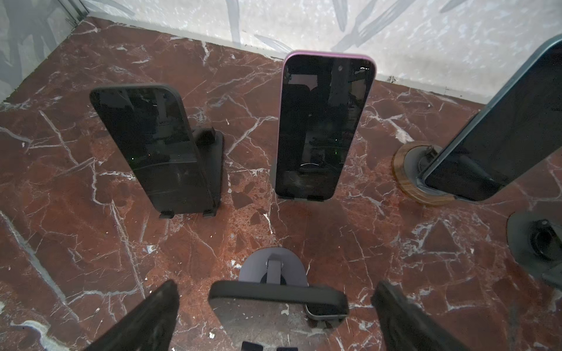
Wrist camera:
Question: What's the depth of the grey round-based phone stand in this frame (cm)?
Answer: It's about 23.4cm away.

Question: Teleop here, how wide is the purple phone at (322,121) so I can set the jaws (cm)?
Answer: About 6.9cm.

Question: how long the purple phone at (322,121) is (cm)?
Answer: Maybe 14.7cm.

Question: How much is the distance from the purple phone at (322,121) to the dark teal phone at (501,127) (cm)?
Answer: approx 15.9cm

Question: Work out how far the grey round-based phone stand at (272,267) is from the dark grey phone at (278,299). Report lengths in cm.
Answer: 14.8cm or so.

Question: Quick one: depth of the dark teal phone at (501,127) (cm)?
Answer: Around 17.5cm.

